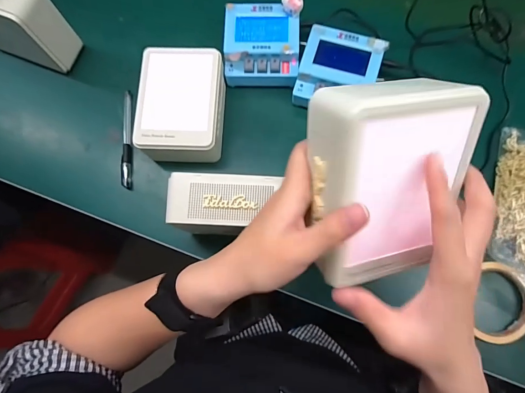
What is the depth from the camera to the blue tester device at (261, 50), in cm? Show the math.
Edge pixels: (261, 3), (261, 86)
Real span parallel to the image plane ≈ 11.6 cm
Apparent span = 86 − 3 = 83 px
Focal length ≈ 320 px
Distance from the camera = focal length × real span / apparent span = 320 × 11.6 / 83 = 44.7 cm
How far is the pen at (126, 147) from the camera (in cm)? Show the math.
Edge pixels: (128, 91), (126, 189)
Real span parallel to the image plane ≈ 13.9 cm
Apparent span = √((128 − 126)² + (189 − 91)²) = 98 px
Distance from the camera = focal length × real span / apparent span = 320 × 13.9 / 98 = 45.4 cm
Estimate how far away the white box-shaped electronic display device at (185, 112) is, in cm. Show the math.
Edge pixels: (179, 48), (179, 162)
Real span parallel to the image plane ≈ 15.5 cm
Apparent span = 162 − 48 = 114 px
Distance from the camera = focal length × real span / apparent span = 320 × 15.5 / 114 = 43.5 cm
